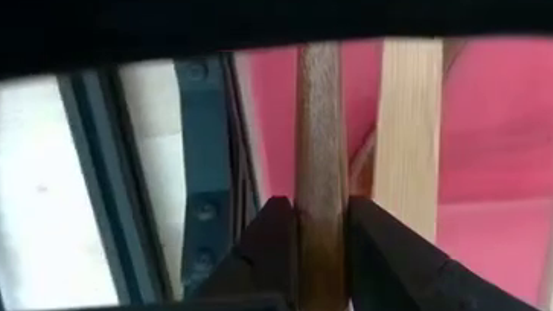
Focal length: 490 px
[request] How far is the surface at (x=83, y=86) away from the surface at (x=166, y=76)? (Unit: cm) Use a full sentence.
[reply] The vector from the surface at (x=83, y=86) to the surface at (x=166, y=76) has a length of 3.6 centimetres.
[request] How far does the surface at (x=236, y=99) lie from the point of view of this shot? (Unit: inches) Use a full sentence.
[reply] In this image, the depth of the surface at (x=236, y=99) is roughly 7.8 inches.
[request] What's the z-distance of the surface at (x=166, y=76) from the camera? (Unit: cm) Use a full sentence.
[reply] The z-distance from the camera to the surface at (x=166, y=76) is 22.8 centimetres.
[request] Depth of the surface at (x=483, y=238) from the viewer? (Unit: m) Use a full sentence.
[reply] The estimated depth of the surface at (x=483, y=238) from the camera is 0.230 metres.
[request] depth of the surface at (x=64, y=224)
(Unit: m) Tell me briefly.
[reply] The surface at (x=64, y=224) is at a depth of 0.261 metres.
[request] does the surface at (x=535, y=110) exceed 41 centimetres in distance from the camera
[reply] No
